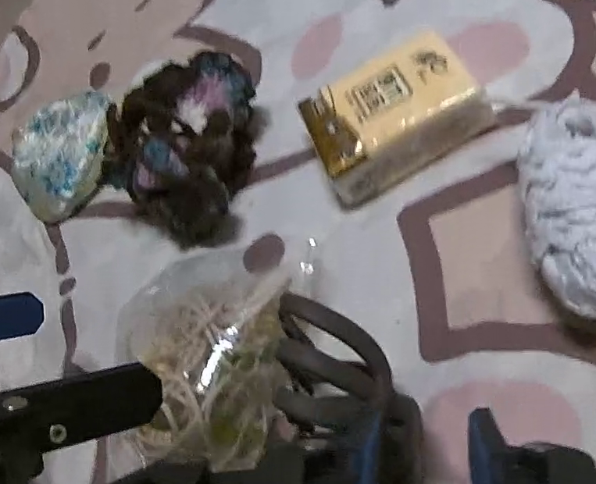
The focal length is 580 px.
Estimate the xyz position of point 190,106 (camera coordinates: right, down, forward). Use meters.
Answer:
(-0.054, -0.066, 0.278)

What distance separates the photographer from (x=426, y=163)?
0.796ft

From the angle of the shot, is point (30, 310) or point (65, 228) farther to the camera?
point (65, 228)

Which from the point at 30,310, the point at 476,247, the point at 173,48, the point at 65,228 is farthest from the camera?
the point at 173,48

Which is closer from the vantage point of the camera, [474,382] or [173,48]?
[474,382]

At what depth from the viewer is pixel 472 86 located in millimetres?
221

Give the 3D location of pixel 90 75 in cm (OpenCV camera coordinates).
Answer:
(-17.4, -13.4, 43.9)

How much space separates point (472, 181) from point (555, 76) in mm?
68

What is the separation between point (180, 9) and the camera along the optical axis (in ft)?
1.362

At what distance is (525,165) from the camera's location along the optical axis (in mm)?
193

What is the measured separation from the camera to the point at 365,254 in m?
0.239

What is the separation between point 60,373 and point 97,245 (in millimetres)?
77

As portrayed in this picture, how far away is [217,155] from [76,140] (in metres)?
0.130

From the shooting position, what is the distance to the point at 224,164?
0.935ft

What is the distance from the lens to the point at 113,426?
0.160 metres

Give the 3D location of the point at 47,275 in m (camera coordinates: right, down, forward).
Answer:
(-0.163, 0.019, 0.349)

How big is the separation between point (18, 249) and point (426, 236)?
0.965 ft

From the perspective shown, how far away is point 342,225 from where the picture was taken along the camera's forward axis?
0.252 metres

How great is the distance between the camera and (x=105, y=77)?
16.74 inches

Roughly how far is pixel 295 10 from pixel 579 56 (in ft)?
0.582

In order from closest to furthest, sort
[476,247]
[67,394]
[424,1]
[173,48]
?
1. [67,394]
2. [476,247]
3. [424,1]
4. [173,48]

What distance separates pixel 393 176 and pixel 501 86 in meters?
0.067

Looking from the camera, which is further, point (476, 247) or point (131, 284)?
point (131, 284)
